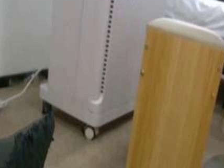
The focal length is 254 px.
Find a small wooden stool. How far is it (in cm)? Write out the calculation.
Location: (175, 106)
Edge pixels: (135, 104), (212, 119)
Size in the image = √((212 − 135)² + (119 − 104)²) = 78 px
Actual size ≈ 23.9 cm
Distance from the camera = focal length × actual size ÷ size in the image = 254 × 23.9 ÷ 78 = 77.8 cm
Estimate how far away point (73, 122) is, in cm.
114.9
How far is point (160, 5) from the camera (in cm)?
126.9
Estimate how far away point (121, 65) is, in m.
1.093
